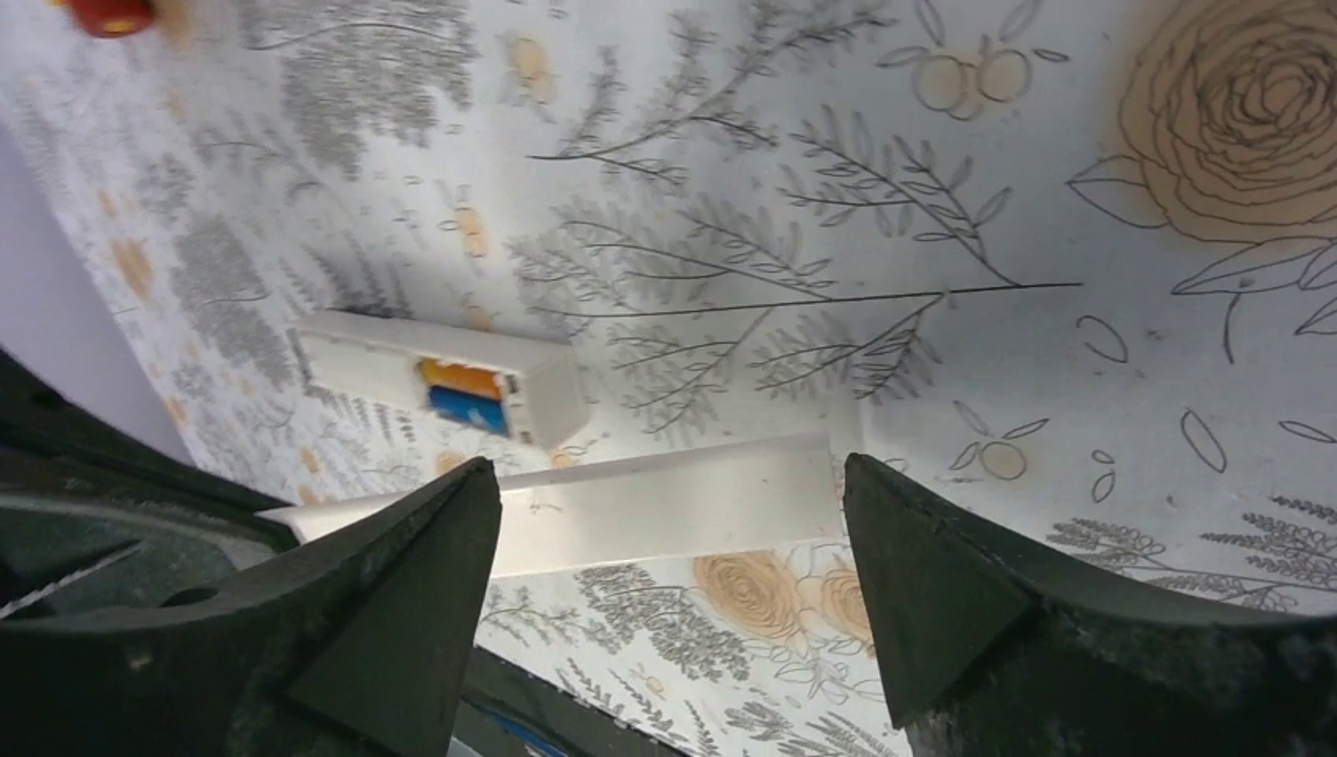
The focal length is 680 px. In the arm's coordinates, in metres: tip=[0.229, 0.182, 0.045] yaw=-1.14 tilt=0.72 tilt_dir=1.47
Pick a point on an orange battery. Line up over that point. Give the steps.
Orange battery: at (458, 377)
Where the gripper would land: (689, 455)
Gap right in the picture ≈ -0.100 m
Gap up in the picture ≈ -0.019 m, after correcting for the viewing angle (in raw pixels, the point is above the landing spot)
Picture right, in the arm's axes = (cos(yaw), sin(yaw)) = (cos(-1.14), sin(-1.14)) = (0.418, -0.909)
Picture up, in the arm's axes = (-sin(yaw), cos(yaw)) = (0.909, 0.418)
Move = gap right × picture right + gap up × picture up = -0.100 × (0.418, -0.909) + (-0.019) × (0.909, 0.418) = (-0.059, 0.083) m
Goal = tip + move = (0.229, 0.182) + (-0.059, 0.083) = (0.170, 0.265) m
Distance to move = √((-0.059)² + 0.083²) = 0.102 m
Already lined up (within 0.02 m)? 0.102 ≥ 0.02, so no
